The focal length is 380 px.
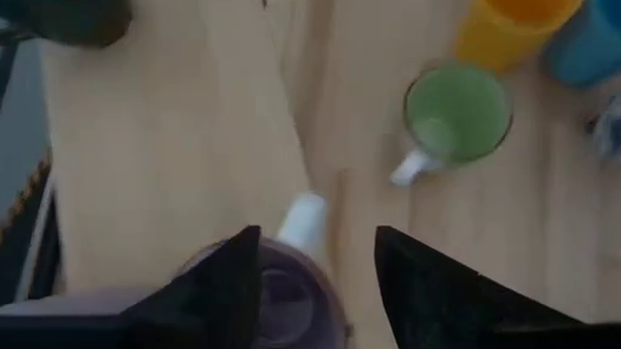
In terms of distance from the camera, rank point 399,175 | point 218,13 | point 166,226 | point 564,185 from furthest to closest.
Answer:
point 564,185, point 399,175, point 218,13, point 166,226

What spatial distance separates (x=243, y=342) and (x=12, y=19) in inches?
11.06

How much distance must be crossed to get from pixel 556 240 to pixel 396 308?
38.1 centimetres

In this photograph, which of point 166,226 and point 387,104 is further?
point 387,104

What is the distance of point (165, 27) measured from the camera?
30.5cm

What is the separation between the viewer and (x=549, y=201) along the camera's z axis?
1.325ft

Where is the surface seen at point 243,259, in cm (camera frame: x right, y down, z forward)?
(-1.5, 1.8, 8.1)

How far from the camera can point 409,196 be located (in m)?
0.412

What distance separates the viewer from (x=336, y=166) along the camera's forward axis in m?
0.423

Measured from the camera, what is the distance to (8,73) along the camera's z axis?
4.640 ft

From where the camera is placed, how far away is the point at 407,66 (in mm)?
442

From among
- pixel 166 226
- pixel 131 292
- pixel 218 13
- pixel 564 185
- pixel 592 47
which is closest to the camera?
pixel 131 292

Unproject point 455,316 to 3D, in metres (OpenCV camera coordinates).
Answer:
(0.025, 0.025, 0.067)

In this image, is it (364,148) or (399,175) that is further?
(364,148)

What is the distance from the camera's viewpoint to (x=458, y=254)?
15.66 inches

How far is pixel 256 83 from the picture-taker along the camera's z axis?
290mm

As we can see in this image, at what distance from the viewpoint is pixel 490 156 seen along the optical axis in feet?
1.366

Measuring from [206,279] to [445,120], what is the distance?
1.179 feet

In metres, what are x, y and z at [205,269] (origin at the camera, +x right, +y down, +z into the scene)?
(-0.021, 0.019, 0.076)

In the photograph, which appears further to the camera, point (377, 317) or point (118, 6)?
point (377, 317)

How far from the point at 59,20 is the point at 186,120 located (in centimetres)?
10.6

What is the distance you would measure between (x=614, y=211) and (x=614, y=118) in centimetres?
10.2

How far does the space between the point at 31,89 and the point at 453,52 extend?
156.4 cm
